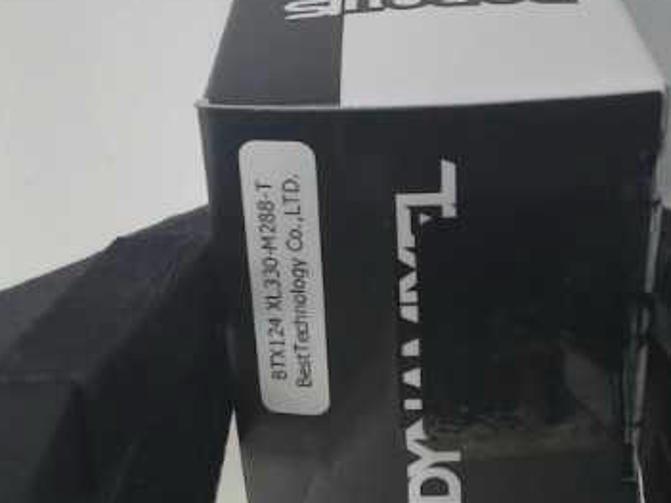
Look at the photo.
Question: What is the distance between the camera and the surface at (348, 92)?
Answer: 12 centimeters.

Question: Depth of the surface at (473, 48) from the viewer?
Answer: 13 centimeters.

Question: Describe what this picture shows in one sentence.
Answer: A close-up of a black and white DYNAMIXEL box with a white label reading "BTX124 XL330-M288-T BestTechnology Co.,LTD.", with dark gripper-like parts beside it against a pale background.

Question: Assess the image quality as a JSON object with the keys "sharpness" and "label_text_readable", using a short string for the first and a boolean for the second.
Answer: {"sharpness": "slightly soft", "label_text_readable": true}

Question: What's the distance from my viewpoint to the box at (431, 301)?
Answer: 13 centimeters.

